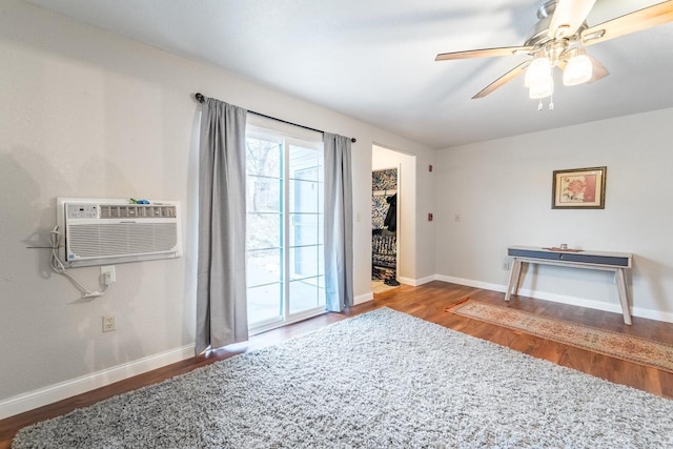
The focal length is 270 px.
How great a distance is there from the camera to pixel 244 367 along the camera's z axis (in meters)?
2.10

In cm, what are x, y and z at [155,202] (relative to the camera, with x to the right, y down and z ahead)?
(-138, -17, 206)

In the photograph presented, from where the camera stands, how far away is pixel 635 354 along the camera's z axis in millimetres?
2354

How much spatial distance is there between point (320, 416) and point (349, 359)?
683 mm

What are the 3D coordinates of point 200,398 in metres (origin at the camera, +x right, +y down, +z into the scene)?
(-0.87, 1.11, 1.75)

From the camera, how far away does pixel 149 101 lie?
2070 millimetres

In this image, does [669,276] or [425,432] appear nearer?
[425,432]

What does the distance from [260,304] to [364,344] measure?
3.74 ft

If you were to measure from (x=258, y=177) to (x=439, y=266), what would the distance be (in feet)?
12.6

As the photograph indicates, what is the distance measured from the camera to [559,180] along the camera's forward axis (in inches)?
150

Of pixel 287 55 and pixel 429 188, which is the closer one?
pixel 287 55

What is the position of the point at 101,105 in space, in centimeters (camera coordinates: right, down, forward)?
(-163, -82, 189)

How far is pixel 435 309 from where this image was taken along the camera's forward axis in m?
3.47

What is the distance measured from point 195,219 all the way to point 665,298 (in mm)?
5134

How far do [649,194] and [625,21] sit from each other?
10.0ft

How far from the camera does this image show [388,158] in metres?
5.11

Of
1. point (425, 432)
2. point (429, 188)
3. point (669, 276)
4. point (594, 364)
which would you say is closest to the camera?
point (425, 432)

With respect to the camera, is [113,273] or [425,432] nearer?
[425,432]

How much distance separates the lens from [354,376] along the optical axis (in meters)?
1.98

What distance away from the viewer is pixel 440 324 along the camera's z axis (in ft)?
9.80

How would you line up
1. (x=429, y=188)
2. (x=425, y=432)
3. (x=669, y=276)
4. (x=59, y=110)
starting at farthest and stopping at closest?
(x=429, y=188) > (x=669, y=276) > (x=59, y=110) > (x=425, y=432)

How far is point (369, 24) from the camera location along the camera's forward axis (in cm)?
180

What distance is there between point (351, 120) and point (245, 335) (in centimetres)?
280
